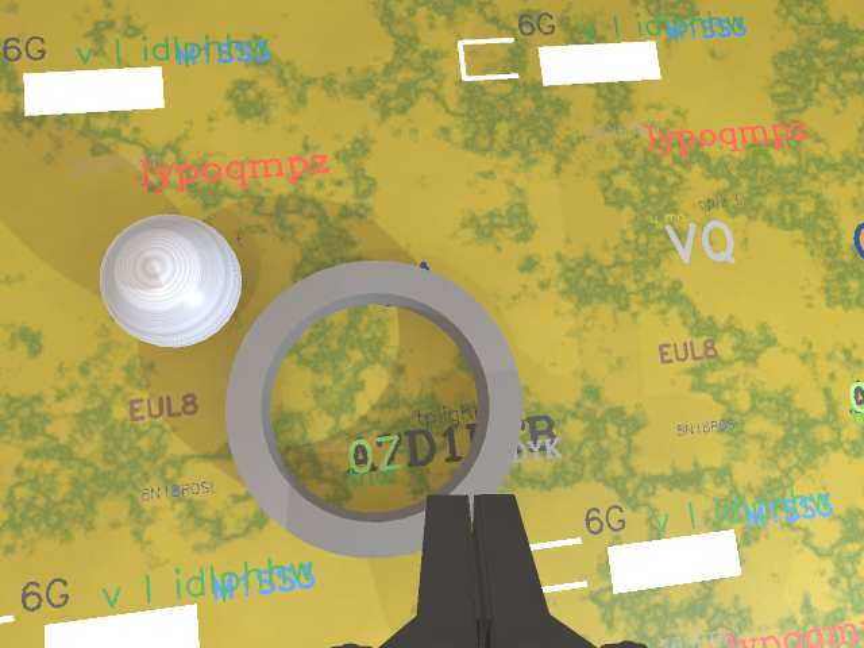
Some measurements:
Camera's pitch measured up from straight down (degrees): 10
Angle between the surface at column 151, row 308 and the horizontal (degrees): 35
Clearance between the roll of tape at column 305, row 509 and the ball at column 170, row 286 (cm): 0.9
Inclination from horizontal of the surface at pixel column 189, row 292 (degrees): 35
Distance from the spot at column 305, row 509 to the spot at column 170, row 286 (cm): 8.2
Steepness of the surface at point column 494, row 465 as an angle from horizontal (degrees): 0
